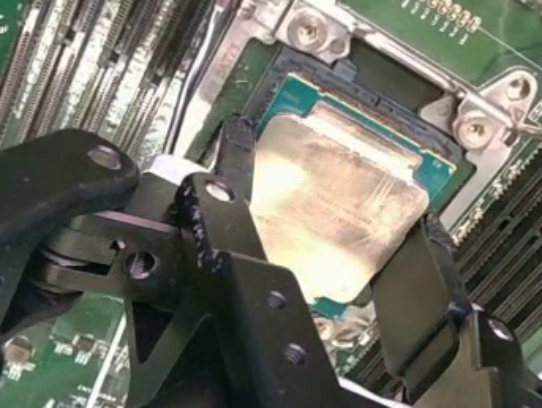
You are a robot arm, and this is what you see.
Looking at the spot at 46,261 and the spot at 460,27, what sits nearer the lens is the spot at 46,261.
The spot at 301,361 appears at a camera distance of 8 centimeters.
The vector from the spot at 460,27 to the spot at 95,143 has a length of 8 centimeters.
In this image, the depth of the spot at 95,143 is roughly 11 centimeters.
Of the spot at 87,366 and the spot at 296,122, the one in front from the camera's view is the spot at 296,122.
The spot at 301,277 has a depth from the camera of 15 centimeters.
